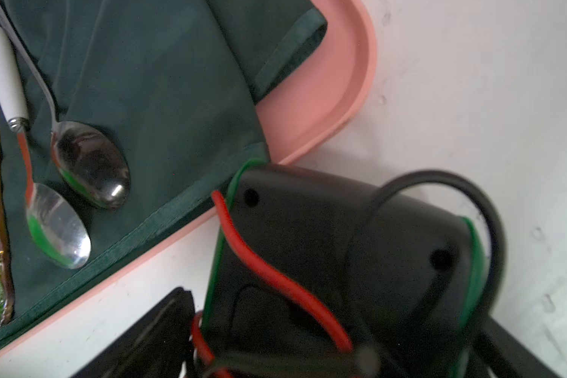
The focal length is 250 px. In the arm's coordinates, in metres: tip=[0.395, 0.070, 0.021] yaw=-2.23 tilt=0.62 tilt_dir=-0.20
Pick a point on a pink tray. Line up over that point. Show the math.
Pink tray: at (340, 88)
Spot straight below the gripper: (325, 283)
Offset right in the picture ~ 0.007 m
Offset up in the picture ~ 0.079 m
Picture right, in the arm's axes = (cos(yaw), sin(yaw)) = (cos(-2.23), sin(-2.23)) = (-0.612, -0.790)
Picture up, in the arm's axes = (-sin(yaw), cos(yaw)) = (0.790, -0.612)
Move = offset right * picture right + offset up * picture up = 0.007 * (-0.612, -0.790) + 0.079 * (0.790, -0.612) = (0.058, -0.054) m
Target = tip + move = (0.395, 0.070) + (0.058, -0.054) = (0.453, 0.016) m
Length of the move = sqrt(0.058**2 + (-0.054)**2) = 0.079 m
Lined up to begin with (within 0.02 m)? 0.079 >= 0.02, so no
